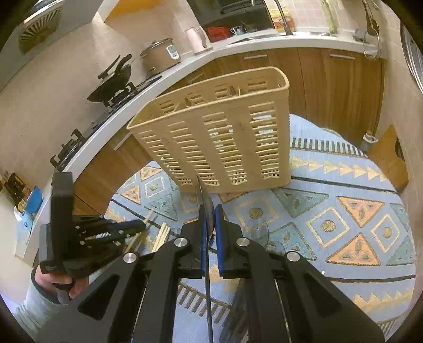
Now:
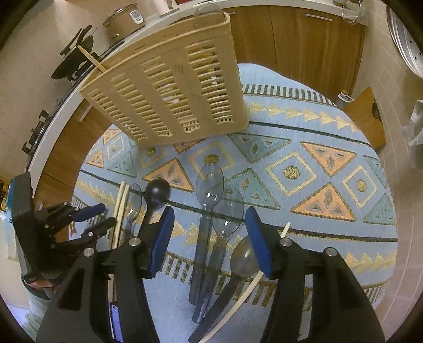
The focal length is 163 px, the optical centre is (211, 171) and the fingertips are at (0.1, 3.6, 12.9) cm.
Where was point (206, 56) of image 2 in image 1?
[266, 117]
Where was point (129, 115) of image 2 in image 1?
[179, 162]
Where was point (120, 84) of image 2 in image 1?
[176, 131]
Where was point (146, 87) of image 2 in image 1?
[203, 139]
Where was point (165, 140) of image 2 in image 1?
[210, 189]
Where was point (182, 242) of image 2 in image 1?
[220, 288]
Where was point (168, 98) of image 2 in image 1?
[222, 152]
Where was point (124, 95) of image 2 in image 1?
[178, 142]
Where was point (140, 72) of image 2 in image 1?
[200, 124]
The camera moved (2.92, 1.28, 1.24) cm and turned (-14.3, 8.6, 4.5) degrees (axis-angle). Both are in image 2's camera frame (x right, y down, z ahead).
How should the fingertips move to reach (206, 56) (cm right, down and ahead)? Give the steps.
In image 1: (266, 117)
Lens distortion: too large to triangulate
Depth by eye: about 11.4 cm
Right of the camera: about -0.4 cm
Down from the camera: about -9.8 cm
From the fingertips = (right, down, depth) - fingertips = (-0.4, -9.8, 11.4) - (0.1, 3.6, 12.9) = (-0.5, -13.4, -1.5) cm
Between the fingers? no
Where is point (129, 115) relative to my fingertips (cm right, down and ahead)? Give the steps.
In image 1: (179, 162)
Lens distortion: too large to triangulate
Depth by eye: about 18.2 cm
Right of the camera: about -10.5 cm
Down from the camera: about -7.2 cm
From the fingertips = (right, down, depth) - fingertips = (-10.5, -7.2, 18.2) - (0.1, 3.6, 12.9) = (-10.6, -10.8, 5.3) cm
Between the fingers? no
